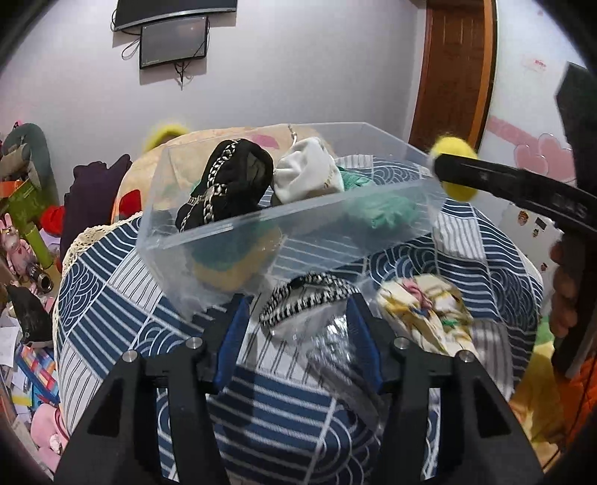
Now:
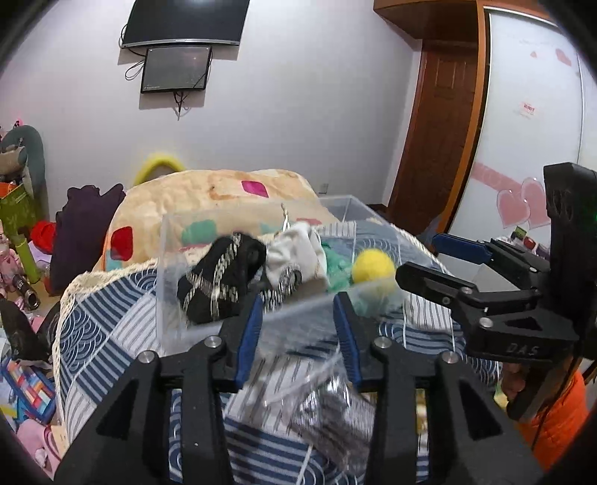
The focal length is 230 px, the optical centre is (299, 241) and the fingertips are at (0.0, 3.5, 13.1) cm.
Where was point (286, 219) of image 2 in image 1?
[294, 140]
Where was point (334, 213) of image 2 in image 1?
[348, 147]
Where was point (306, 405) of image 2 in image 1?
[328, 337]
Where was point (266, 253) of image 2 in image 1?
[273, 168]
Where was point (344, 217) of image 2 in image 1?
[359, 147]
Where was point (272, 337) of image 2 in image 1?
[285, 261]
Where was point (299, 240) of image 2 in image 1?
[309, 150]
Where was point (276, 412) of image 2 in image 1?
[291, 351]
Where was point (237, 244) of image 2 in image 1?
[235, 144]
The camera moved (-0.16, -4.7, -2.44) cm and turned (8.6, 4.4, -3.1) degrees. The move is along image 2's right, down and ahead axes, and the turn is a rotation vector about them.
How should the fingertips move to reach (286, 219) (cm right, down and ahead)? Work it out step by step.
Same point in image 1: (294, 140)
Lens distortion: too large to triangulate
Estimated depth ≈ 25.0 cm
Right of the camera = (x - centre x) * depth / focal length = (286 - 299) * 25.0 / 230 = -1.4 cm
Down from the camera = (y - centre y) * depth / focal length = (219 - 241) * 25.0 / 230 = -2.4 cm
Offset = (right, down, depth) - fingertips = (-1.4, -2.4, 25.0) - (0.0, 3.5, 13.1) = (-1.4, -5.9, 11.9) cm
If I closed now, would that point be between the fingertips? no
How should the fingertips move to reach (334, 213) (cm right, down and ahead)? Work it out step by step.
Same point in image 1: (348, 147)
Lens distortion: too large to triangulate
Estimated depth ≈ 33.0 cm
Right of the camera ≈ 5.2 cm
Down from the camera ≈ -4.0 cm
Offset = (right, down, depth) - fingertips = (5.2, -4.0, 33.0) - (0.0, 3.5, 13.1) = (5.2, -7.5, 19.9) cm
If I closed now, would that point be between the fingertips? no
